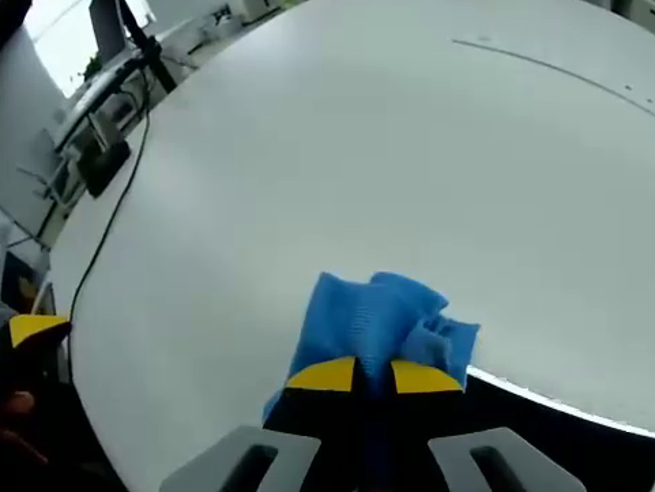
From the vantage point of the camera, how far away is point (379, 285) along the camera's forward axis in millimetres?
122

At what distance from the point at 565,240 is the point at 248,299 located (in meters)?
0.20

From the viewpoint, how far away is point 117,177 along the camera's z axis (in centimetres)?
33.4

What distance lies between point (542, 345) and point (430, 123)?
17.6 cm

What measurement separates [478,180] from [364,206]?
77 millimetres

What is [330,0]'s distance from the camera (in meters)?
0.49

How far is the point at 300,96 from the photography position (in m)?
0.27

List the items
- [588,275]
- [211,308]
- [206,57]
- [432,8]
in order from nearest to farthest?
[588,275]
[211,308]
[432,8]
[206,57]

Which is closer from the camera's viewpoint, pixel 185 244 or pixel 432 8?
pixel 185 244

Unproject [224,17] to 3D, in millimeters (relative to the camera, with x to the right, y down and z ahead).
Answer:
(-1692, -3362, 3094)

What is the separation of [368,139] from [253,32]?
0.52 metres

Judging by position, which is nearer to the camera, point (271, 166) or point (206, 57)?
point (271, 166)

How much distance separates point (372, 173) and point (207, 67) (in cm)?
46.7

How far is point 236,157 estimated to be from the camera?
0.25 meters

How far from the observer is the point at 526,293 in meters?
0.12

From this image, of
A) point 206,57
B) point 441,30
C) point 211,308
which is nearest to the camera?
point 211,308

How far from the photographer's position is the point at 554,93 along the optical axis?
0.18 metres

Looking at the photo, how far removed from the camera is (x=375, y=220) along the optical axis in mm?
173

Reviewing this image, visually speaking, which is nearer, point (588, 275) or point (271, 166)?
point (588, 275)

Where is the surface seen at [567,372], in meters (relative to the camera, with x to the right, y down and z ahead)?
(0.118, 0.068, 0.097)

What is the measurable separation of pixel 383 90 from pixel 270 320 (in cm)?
21.9

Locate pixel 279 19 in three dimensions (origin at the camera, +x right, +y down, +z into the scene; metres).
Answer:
(-0.124, -0.500, 0.491)

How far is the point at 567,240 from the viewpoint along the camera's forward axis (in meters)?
0.13
